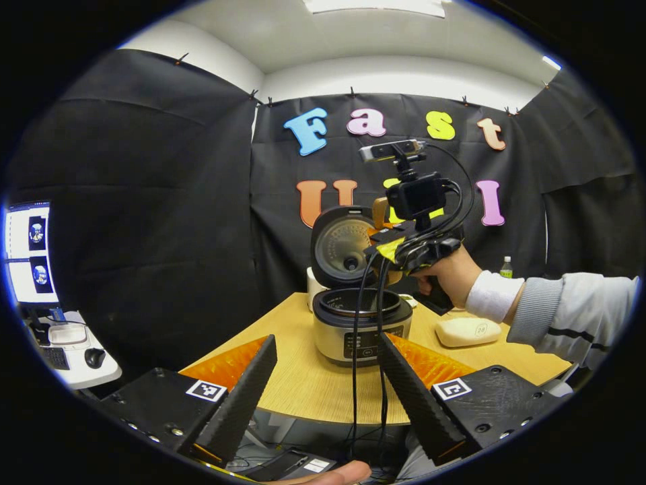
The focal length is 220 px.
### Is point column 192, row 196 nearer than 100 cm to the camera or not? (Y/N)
Y.

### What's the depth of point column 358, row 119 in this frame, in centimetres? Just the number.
101.4

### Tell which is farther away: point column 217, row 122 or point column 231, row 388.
point column 217, row 122

